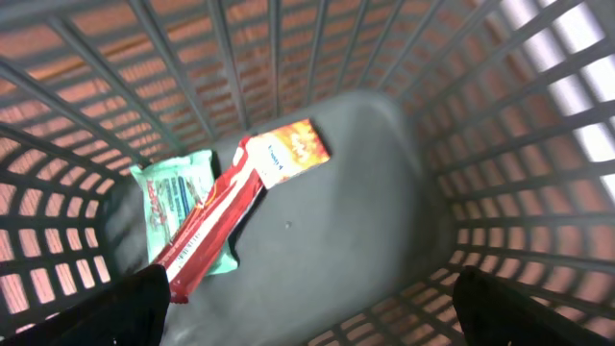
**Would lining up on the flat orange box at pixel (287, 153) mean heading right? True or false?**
False.

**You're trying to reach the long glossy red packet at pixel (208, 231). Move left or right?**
Left.

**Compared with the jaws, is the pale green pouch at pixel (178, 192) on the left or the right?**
Left.

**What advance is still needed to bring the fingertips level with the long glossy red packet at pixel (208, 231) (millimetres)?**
169 millimetres.

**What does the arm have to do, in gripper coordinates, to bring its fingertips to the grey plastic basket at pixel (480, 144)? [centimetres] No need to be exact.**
Right by 16 centimetres, then down by 3 centimetres, then forward by 20 centimetres.

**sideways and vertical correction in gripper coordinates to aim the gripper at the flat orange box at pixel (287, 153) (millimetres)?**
Left by 22 millimetres, then down by 49 millimetres.

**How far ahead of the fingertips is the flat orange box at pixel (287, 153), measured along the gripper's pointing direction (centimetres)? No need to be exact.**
22 centimetres.

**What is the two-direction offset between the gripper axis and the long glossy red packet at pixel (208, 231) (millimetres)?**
Left by 96 millimetres, then down by 106 millimetres.

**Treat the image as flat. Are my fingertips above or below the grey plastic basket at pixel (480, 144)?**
Below.

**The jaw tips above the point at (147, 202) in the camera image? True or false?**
False.

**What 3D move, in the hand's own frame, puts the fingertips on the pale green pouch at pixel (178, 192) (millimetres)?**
Left by 131 millimetres, then down by 82 millimetres, then forward by 199 millimetres.

